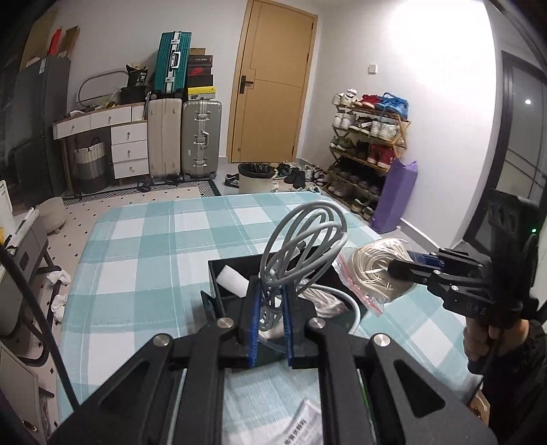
Query: Taking the surface at column 412, row 310 as the closer one, how much farther is the surface at column 144, row 206?
Result: Something like 176 millimetres.
Query: Along the optical axis, what's the offset from the surface at column 123, row 298 to the surface at column 427, row 106?
Result: The surface at column 427, row 106 is 807 millimetres farther back.
Query: Compute the norm of the vector from the surface at column 123, row 298 to the surface at column 427, row 106.
Result: The distance is about 1891 millimetres.
Query: is the camera less than 200 millimetres away from the surface at column 254, row 328
(Y/N)
Result: Y
Query: Pick the farther one: the surface at column 147, row 311 or the surface at column 247, row 110.
Result: The surface at column 247, row 110 lies farther out.
Query: Please estimate how far the surface at column 144, row 206 lies from the surface at column 412, row 310.
Result: Around 646 millimetres.
